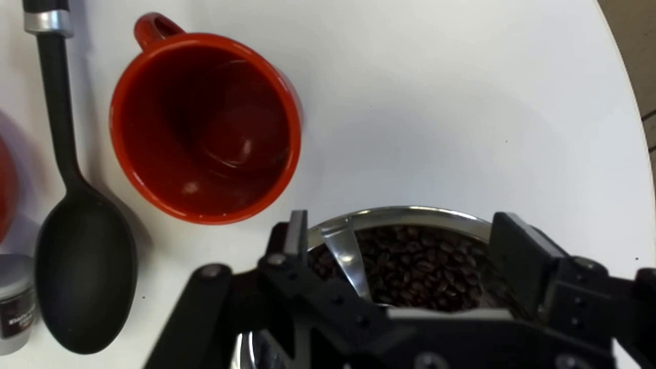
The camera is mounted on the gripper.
Query: I'm about to grab the red cup. How wide is it?
(1) 2.7 cm
(2) 9.1 cm
(3) 4.1 cm
(4) 6.1 cm
Result: 2
Query: What's the distance from my viewpoint to the red cup?
(1) 46.6 cm
(2) 25.6 cm
Result: 2
Query: How far from the camera would you say the black-handled spoon is?
(1) 26.4 cm
(2) 14.3 cm
(3) 48.7 cm
Result: 1
Query: The black-handled spoon at pixel column 84, row 270 and the red cup at pixel column 204, row 128: distance?
(1) 1.2 cm
(2) 2.7 cm
(3) 13.1 cm
(4) 6.0 cm
Result: 3
